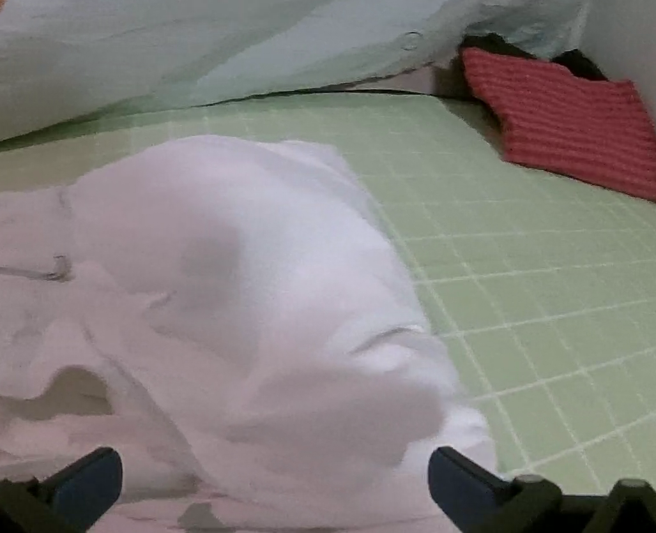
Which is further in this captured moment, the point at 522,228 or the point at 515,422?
the point at 522,228

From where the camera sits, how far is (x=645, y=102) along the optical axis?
536 mm

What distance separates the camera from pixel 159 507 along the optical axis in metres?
0.164

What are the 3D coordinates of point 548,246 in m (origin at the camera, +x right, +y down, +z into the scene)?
(0.184, -0.021, 0.368)

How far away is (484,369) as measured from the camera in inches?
9.97

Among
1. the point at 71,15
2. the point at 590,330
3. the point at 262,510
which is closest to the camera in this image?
the point at 262,510

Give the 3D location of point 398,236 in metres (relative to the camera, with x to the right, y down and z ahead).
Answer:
(0.052, -0.022, 0.346)

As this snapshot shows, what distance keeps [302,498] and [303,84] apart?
46.8 centimetres

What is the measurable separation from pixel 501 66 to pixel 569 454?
472 mm

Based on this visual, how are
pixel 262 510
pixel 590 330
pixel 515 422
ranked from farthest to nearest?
pixel 590 330, pixel 515 422, pixel 262 510

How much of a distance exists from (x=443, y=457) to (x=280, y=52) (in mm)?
472

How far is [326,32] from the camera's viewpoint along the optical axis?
48.1cm

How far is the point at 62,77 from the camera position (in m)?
0.396

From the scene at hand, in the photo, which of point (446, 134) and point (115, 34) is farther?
point (446, 134)

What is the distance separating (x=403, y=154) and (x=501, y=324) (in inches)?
9.02

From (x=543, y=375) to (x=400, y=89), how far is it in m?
0.464

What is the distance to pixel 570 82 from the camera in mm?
526

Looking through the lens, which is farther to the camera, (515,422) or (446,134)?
(446,134)

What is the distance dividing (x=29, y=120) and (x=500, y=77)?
1.732 feet

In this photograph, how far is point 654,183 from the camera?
0.488 meters

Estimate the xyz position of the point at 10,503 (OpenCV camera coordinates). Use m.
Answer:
(-0.056, 0.041, 0.063)

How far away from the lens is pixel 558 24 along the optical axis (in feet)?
1.967

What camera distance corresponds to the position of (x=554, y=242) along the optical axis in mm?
374
